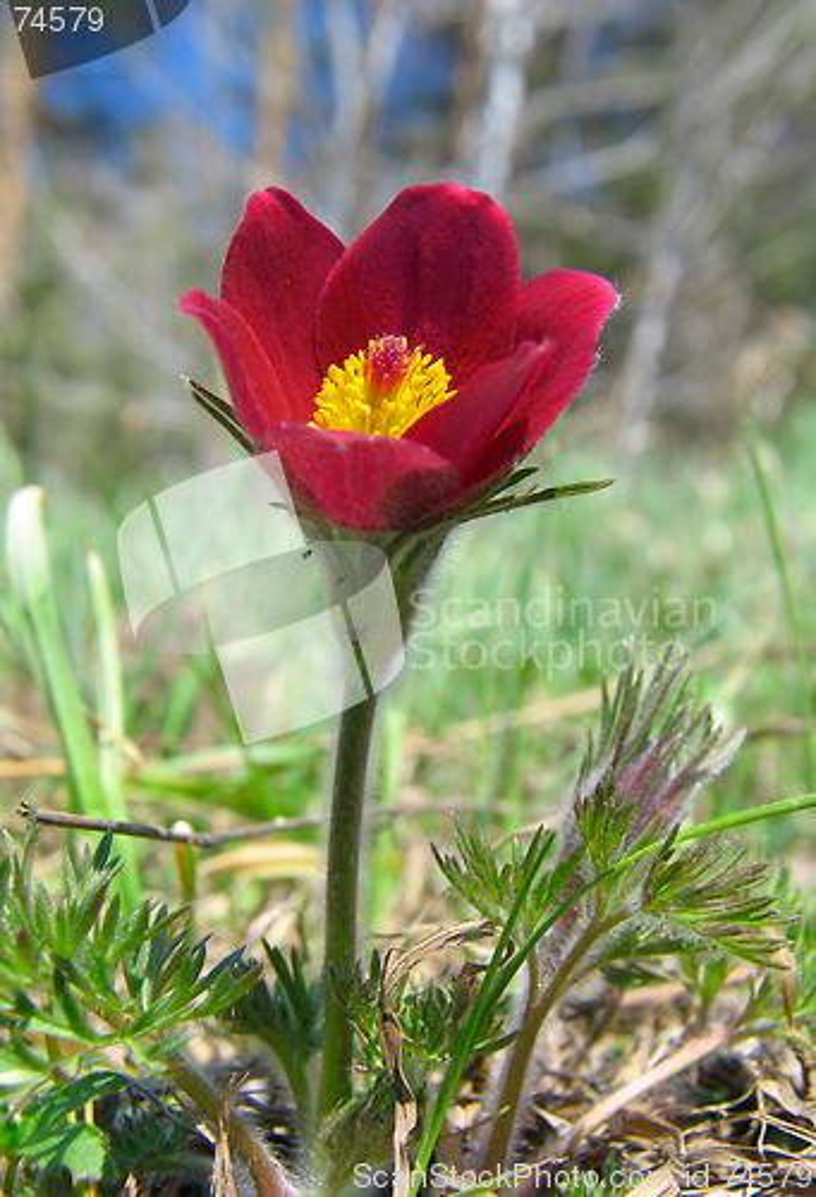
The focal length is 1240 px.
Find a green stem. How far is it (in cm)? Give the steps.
Location: (343, 896)
Edge pixels: (324, 1116), (357, 705)
Apparent size = √((357 − 324)² + (1116 − 705)²) = 412 px
Real size ≈ 5.3 cm
Depth = focal length × real size ÷ apparent size = 1240 × 5.3 ÷ 412 = 16.0 cm
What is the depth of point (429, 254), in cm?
17.3
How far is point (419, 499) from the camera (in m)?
0.143
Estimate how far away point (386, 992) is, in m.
0.150
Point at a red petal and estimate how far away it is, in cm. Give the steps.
Location: (281, 286)
Edge pixels: (271, 187), (297, 417)
Apparent size = √((297 − 271)² + (417 − 187)²) = 231 px
Real size ≈ 3.2 cm
Depth = focal length × real size ÷ apparent size = 1240 × 3.2 ÷ 231 = 17.2 cm
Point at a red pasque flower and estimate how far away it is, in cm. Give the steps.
Location: (396, 350)
Edge pixels: (180, 307), (592, 360)
Apparent size = √((592 − 180)² + (360 − 307)²) = 415 px
Real size ≈ 5.5 cm
Depth = focal length × real size ÷ apparent size = 1240 × 5.5 ÷ 415 = 16.4 cm
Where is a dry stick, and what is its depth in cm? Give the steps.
Location: (166, 831)
Edge pixels: (17, 812), (319, 824)
Apparent size = √((319 − 17)² + (824 − 812)²) = 302 px
Real size ≈ 4.7 cm
Depth = focal length × real size ÷ apparent size = 1240 × 4.7 ÷ 302 = 19.3 cm
